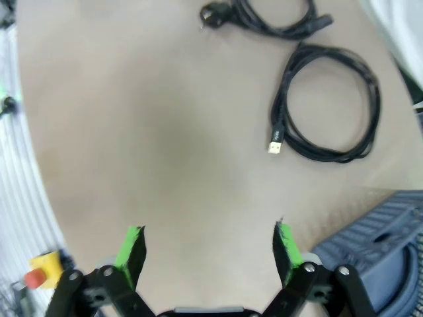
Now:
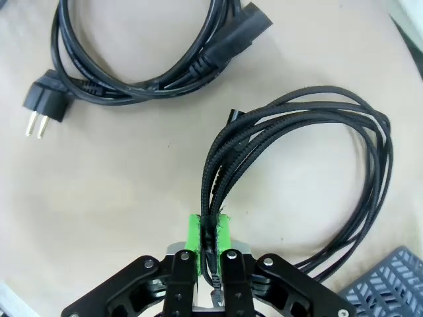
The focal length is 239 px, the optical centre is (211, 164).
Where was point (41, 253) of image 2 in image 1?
[128, 116]
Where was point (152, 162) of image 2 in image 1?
[262, 67]
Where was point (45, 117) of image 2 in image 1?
[202, 24]
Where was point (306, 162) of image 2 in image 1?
[341, 95]
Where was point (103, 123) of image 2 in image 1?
[239, 40]
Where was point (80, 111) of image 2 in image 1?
[226, 30]
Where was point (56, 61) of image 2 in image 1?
out of view
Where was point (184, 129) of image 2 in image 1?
[284, 57]
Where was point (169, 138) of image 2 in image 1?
[275, 58]
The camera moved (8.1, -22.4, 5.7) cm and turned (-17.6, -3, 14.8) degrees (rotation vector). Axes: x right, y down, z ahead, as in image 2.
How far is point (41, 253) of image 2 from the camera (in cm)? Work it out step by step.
In image 1: (128, 116)
Lens distortion: too large to triangulate
Estimated depth ≈ 21.3 cm
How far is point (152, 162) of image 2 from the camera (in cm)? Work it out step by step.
In image 1: (262, 67)
Lens distortion: too large to triangulate
Estimated depth ≈ 18.0 cm
